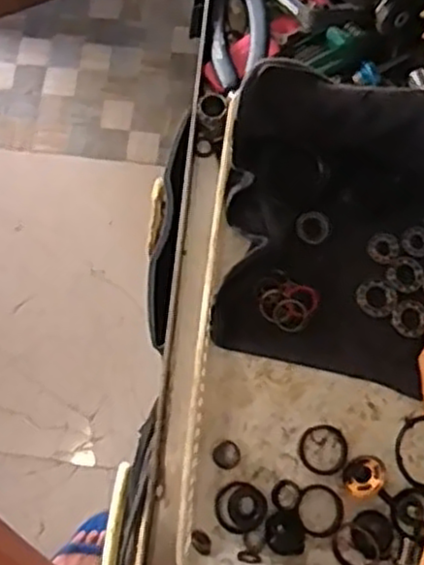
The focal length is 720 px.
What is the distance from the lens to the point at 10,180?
4.761ft

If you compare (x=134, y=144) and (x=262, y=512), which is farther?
(x=134, y=144)

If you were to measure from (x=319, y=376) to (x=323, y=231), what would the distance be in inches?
4.32

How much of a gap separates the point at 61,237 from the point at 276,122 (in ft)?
3.301

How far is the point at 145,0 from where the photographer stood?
1530mm

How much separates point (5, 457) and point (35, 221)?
459 mm

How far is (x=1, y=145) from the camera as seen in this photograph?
1.457m

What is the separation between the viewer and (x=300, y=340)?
545 mm

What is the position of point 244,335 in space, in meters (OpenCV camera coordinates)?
(0.023, 0.039, 0.540)

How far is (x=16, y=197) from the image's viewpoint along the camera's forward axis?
4.760 ft

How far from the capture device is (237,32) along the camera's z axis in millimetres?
604

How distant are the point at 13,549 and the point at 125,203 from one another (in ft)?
3.588

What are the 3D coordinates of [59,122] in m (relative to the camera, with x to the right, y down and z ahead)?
(-0.322, -0.338, 1.483)

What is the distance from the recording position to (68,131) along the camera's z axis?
1.482 m

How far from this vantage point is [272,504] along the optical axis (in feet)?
1.716

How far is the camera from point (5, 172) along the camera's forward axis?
1.454 meters

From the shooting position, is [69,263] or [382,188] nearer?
[382,188]

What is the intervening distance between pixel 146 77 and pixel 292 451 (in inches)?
43.70

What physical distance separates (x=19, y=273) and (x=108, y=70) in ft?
1.556

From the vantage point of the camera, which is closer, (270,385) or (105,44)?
(270,385)

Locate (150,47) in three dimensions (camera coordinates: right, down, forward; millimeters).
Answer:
(-129, -498, 1477)
